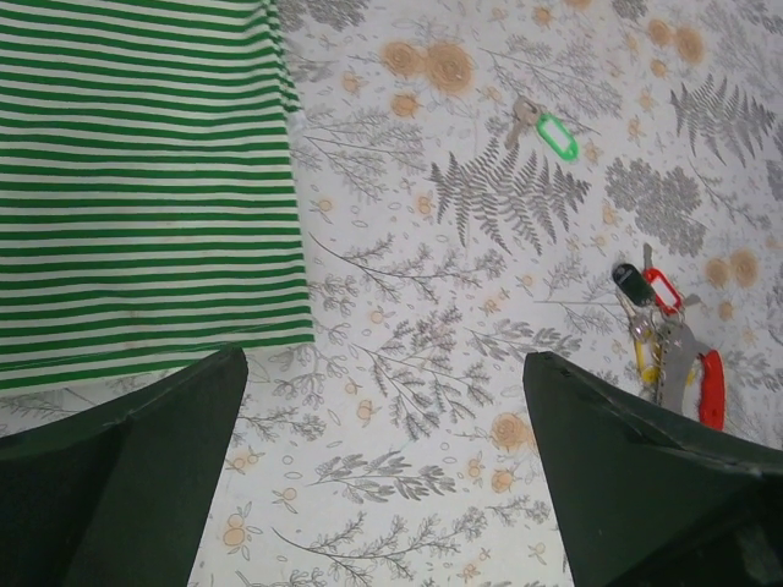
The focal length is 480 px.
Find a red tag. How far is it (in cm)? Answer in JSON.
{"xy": [667, 299], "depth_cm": 44.5}
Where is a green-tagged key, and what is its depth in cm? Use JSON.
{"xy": [551, 127], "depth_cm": 41.8}
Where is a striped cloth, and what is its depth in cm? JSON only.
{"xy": [151, 237], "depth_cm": 29.7}
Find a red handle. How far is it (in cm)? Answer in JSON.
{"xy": [713, 385], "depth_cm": 45.1}
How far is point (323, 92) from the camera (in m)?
0.354
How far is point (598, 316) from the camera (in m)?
0.418
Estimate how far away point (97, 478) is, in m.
0.076
